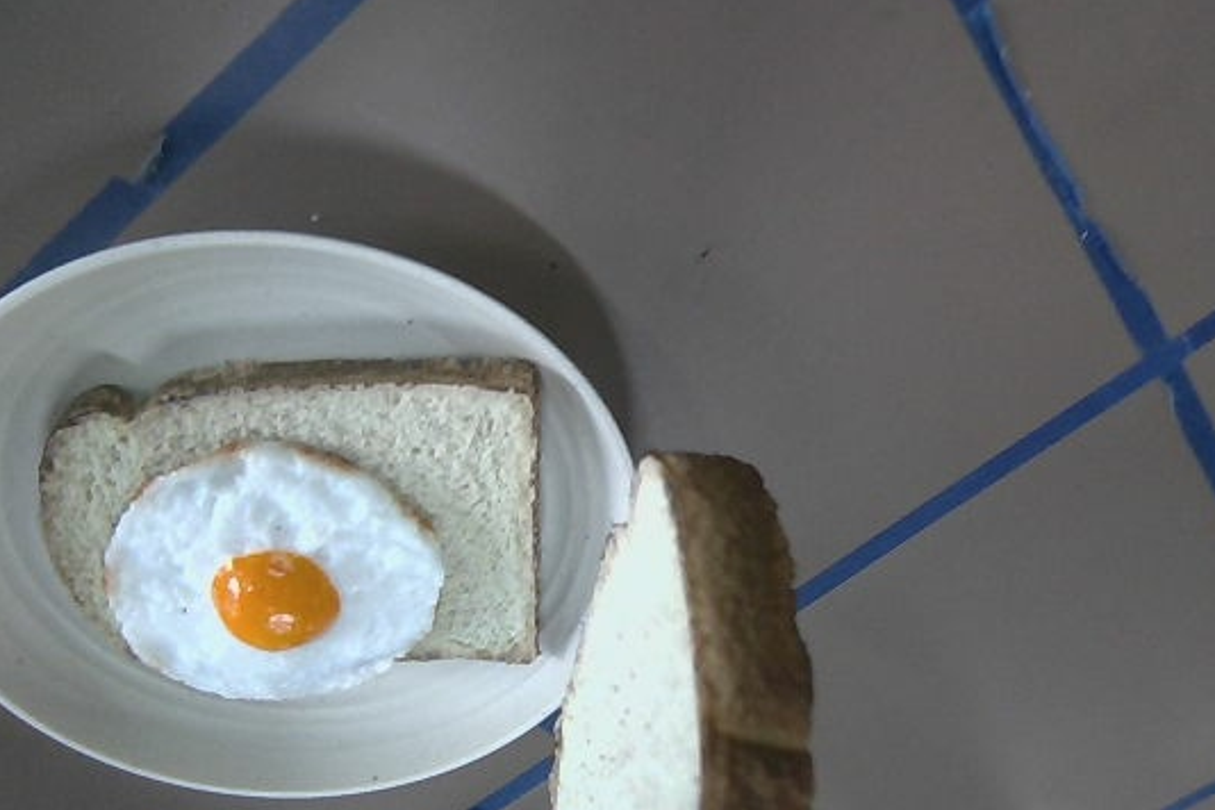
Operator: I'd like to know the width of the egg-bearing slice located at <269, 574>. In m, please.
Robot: That'd be about 0.092m.
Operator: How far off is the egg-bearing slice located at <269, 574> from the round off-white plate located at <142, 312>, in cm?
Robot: That's roughly 7.7cm.
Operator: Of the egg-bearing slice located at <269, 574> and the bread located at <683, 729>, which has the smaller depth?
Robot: The bread.
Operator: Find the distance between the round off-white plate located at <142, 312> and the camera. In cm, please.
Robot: Close to 26.7cm.
